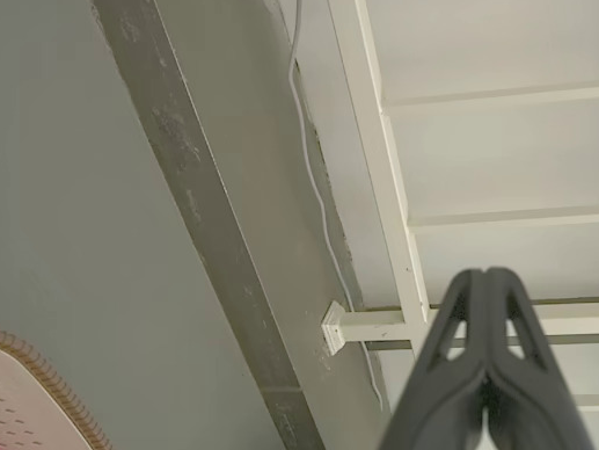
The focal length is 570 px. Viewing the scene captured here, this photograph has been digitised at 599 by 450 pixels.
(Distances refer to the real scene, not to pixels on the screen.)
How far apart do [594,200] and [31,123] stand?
866 mm

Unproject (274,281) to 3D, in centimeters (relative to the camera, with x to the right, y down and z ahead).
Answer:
(-3.5, 8.3, 87.0)

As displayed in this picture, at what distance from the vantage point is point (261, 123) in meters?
0.873

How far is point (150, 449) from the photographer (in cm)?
71.4

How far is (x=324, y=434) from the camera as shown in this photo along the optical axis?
3.217 ft

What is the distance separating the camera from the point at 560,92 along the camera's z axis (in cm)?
68.6

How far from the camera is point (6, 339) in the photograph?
40.9 centimetres

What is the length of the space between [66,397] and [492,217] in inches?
23.38

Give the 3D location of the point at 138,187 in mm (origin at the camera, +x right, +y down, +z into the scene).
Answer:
(-182, -43, 747)

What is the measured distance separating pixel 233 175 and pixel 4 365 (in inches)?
16.43

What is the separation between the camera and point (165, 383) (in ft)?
2.461

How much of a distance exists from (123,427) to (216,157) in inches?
12.94

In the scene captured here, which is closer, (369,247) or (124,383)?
(124,383)

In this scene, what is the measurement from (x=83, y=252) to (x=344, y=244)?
0.563 meters

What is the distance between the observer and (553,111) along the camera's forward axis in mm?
931

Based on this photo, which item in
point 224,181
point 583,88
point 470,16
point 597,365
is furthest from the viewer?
point 597,365

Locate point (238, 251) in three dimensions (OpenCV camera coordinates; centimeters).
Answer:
(-7.9, 3.6, 81.7)

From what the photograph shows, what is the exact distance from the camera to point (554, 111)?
3.053 ft

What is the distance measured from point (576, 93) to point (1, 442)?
68.2 centimetres

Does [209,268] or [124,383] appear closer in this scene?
[124,383]

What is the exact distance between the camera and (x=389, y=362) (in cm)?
126.4

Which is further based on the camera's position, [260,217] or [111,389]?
[260,217]

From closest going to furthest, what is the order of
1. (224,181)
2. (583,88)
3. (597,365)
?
(583,88) < (224,181) < (597,365)
